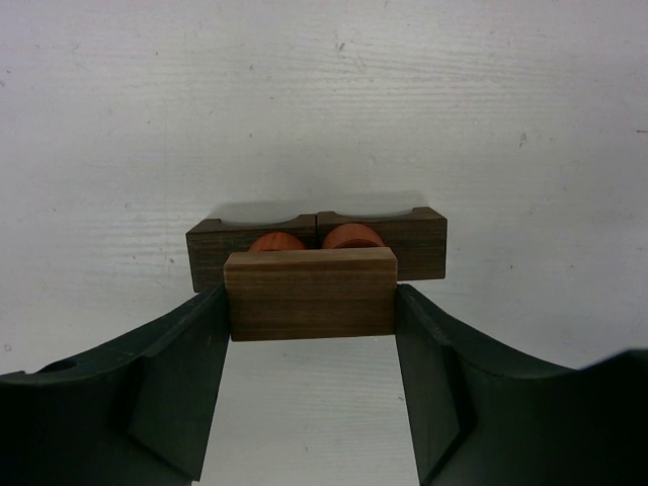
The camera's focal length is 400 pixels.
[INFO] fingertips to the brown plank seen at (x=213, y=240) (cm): 6.3
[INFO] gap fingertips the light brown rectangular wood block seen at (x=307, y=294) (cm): 1.2
